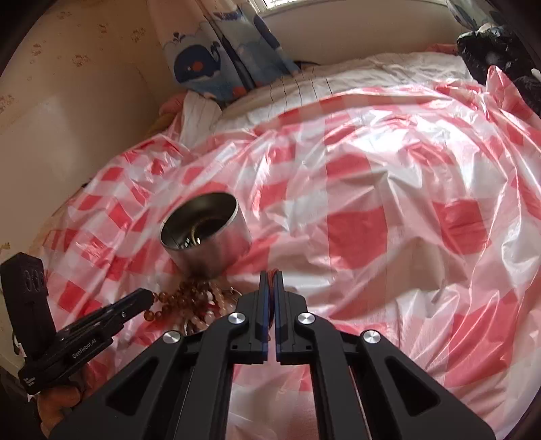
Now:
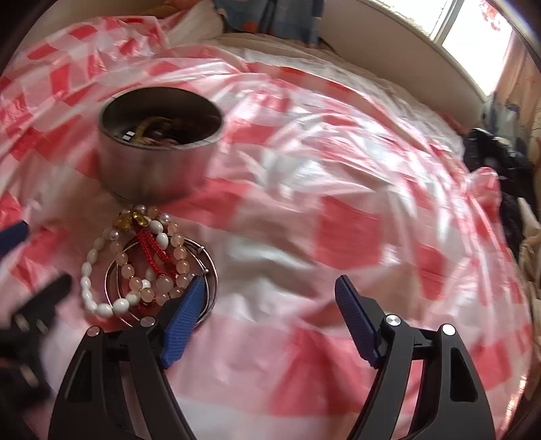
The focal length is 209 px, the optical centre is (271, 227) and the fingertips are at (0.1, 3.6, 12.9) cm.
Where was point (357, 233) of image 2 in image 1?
[367, 231]
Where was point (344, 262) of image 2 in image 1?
[361, 260]
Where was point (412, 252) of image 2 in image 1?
[426, 221]
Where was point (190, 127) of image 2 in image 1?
[225, 214]
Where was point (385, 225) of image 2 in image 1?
[386, 213]
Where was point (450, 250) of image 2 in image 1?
[482, 188]
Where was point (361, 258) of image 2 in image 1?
[373, 251]
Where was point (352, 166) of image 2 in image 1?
[352, 175]
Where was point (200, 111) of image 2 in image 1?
[225, 202]
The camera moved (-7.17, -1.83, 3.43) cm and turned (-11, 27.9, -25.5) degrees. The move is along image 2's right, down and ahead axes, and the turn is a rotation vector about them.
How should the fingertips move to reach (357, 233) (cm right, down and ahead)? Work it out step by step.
Match in image 1: (367, 231)
Lens distortion: small
Corrected for the turn = (367, 231) rotated by (11, -27.9, 25.5) degrees = (261, 209)
Shift in x = 261 − 357 = -96 px
Pixels from centre = 261 − 271 = -10 px
Depth = (focal length × move right − pixels from centre × move ahead) ÷ shift = (209 × (-7.17) − (-10) × 3.43) ÷ (-96) = (-1498.53 − (-34.3)) ÷ (-96) = -1464.23 ÷ (-96) = 15.3 cm
Right of the camera ≈ 6.7 cm
Down from the camera ≈ 0.5 cm
From the fingertips = (right, down, depth) − fingertips = (6.7, 0.5, 15.3) − (0.1, 3.6, 12.9) = (6.6, -3.1, 2.4) cm
Is that point where the fingertips would close? no
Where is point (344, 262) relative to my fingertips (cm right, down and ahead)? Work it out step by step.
Match in image 1: (361, 260)
Lens distortion: small
Corrected for the turn = (361, 260) rotated by (11, -27.9, 25.5) degrees = (244, 230)
Shift in x = 244 − 344 = -100 px
Pixels from centre = 244 − 271 = -27 px
Depth = (focal length × move right − pixels from centre × move ahead) ÷ shift = (209 × (-7.17) − (-27) × 3.43) ÷ (-100) = (-1498.53 − (-92.61)) ÷ (-100) = -1405.92 ÷ (-100) = 14.1 cm
Right of the camera ≈ 5.2 cm
Down from the camera ≈ 2.5 cm
From the fingertips = (right, down, depth) − fingertips = (5.2, 2.5, 14.1) − (0.1, 3.6, 12.9) = (5.1, -1.1, 1.2) cm
Is that point where the fingertips would close? no
